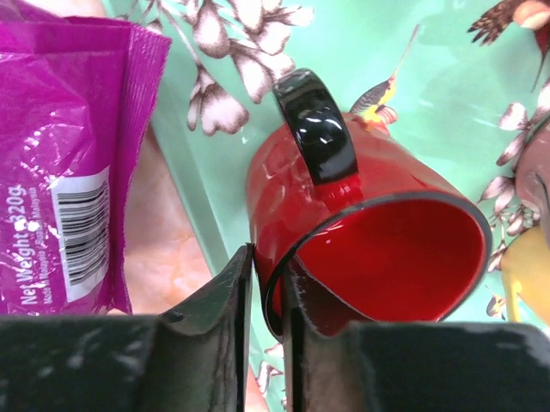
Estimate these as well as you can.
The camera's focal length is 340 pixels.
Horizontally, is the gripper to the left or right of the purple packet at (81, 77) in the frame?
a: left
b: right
b
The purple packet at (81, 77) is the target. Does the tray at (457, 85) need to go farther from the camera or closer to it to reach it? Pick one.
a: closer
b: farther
a
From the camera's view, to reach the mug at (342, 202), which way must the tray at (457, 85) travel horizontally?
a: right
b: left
b
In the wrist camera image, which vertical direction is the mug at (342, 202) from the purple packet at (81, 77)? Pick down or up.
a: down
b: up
a
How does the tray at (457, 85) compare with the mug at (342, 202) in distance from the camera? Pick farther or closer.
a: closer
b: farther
b
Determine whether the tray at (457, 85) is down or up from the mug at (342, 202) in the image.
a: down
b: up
b
